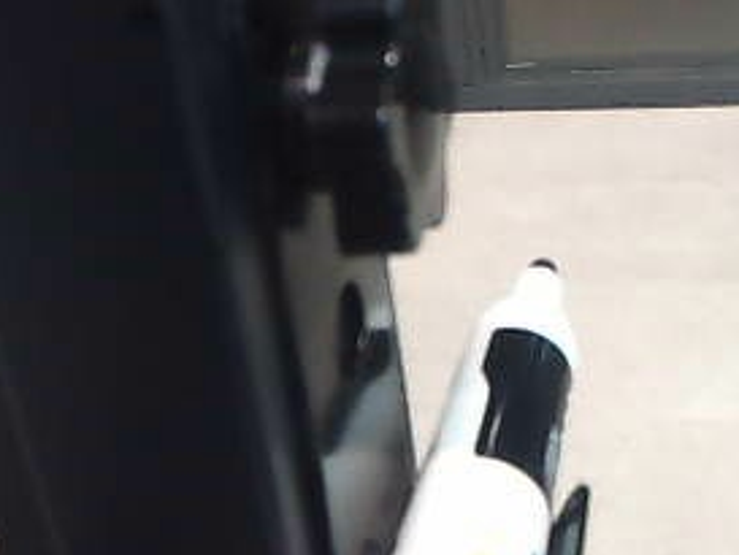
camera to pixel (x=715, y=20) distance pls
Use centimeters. Along the camera's viewing axis, pixel (x=715, y=20) is 207.5 centimeters out.
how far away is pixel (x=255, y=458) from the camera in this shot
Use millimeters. Pixel (x=255, y=458) has a depth from the camera of 97 millimeters.
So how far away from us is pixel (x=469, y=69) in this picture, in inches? In this image, the depth of pixel (x=469, y=69) is roughly 85.5 inches.
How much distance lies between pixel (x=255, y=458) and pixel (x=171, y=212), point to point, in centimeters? A straight line from pixel (x=255, y=458) to pixel (x=171, y=212) would be 2.2 centimeters long.
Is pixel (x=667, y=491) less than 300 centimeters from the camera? yep
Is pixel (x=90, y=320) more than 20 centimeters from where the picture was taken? nope
